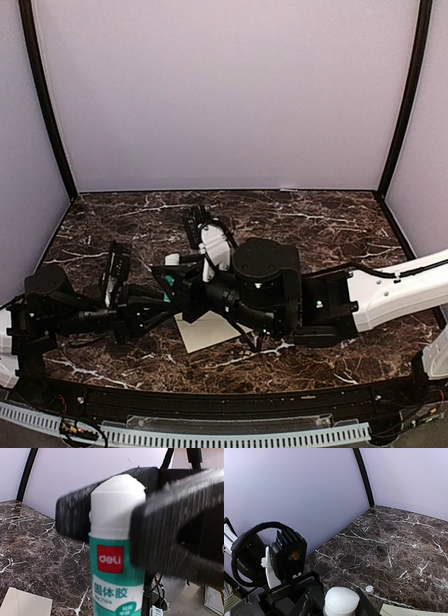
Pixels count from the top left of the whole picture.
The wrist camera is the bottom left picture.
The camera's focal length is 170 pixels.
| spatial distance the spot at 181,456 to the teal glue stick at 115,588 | 12.6 centimetres |
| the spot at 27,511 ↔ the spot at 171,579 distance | 74.3 centimetres |
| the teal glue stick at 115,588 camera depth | 5.9 centimetres |
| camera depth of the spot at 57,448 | 76.1 centimetres |
